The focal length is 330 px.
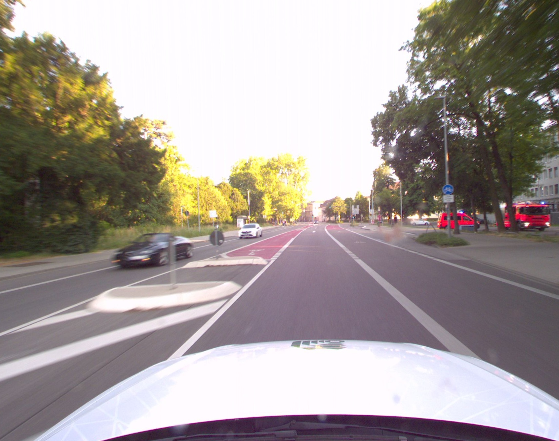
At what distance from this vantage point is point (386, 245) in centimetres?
1862

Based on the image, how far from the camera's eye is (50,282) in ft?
35.5

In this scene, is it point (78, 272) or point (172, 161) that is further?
point (172, 161)

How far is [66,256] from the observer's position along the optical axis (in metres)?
18.7

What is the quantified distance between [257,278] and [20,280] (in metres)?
8.69

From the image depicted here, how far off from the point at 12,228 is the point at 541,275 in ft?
90.8

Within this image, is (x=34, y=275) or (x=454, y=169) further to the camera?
(x=454, y=169)

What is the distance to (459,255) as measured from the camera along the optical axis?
13.4 metres

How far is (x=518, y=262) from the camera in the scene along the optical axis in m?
10.1

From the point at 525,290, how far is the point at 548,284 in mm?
1022

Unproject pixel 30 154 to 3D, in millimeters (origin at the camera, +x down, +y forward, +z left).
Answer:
(-2719, 14802, 10229)

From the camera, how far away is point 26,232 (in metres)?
20.3

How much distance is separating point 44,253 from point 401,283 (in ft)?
59.7

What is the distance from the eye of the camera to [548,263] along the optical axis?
9450 millimetres

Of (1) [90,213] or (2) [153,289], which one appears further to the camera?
(1) [90,213]

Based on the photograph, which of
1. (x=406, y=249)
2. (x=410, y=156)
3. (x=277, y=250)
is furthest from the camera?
(x=410, y=156)

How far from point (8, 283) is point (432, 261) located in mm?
13981

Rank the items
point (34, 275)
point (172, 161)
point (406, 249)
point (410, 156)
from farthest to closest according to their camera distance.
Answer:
point (172, 161), point (410, 156), point (406, 249), point (34, 275)

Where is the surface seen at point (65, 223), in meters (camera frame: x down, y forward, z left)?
(0.11, 18.28, 10.94)

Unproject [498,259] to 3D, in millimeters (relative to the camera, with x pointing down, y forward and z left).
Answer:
(1428, 11273, -8184)

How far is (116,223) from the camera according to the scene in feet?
167

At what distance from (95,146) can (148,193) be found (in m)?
5.99

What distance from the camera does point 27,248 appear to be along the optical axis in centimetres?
1836
